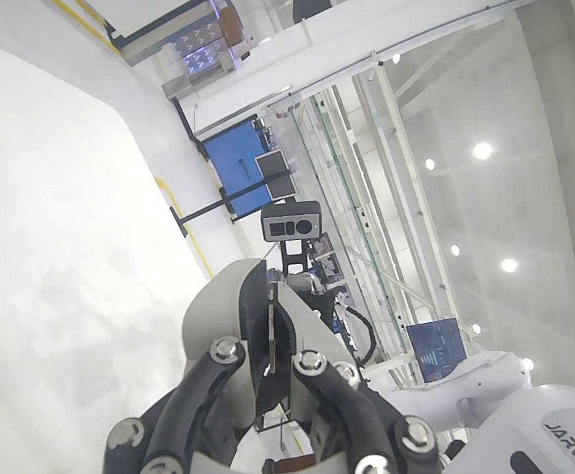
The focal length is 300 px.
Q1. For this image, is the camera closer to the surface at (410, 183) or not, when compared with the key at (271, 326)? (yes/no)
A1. No.

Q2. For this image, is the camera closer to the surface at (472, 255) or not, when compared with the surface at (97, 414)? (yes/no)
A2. No.

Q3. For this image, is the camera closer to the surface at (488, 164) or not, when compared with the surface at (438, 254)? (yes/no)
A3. Yes.

